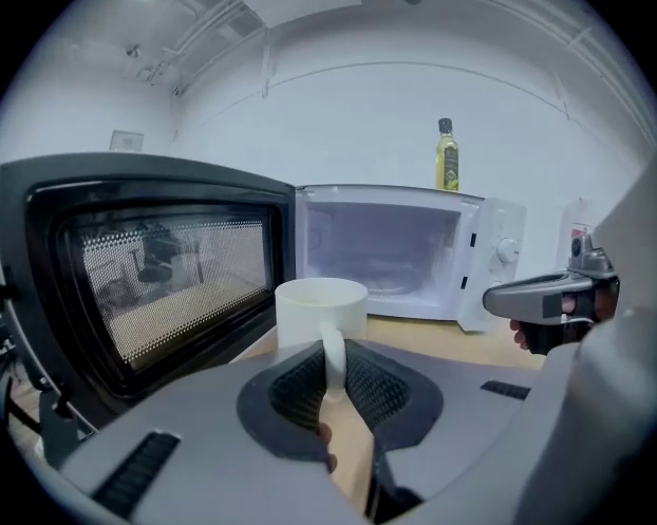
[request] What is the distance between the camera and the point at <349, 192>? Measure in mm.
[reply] It's 254 mm away.
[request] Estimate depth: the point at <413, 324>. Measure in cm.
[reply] Estimated at 27.9 cm.
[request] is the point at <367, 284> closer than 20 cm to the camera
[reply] No.
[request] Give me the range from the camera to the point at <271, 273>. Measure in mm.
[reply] Approximately 257 mm.
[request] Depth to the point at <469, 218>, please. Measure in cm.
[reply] It's roughly 21.2 cm from the lens.
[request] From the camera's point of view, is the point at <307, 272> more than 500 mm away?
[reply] No.
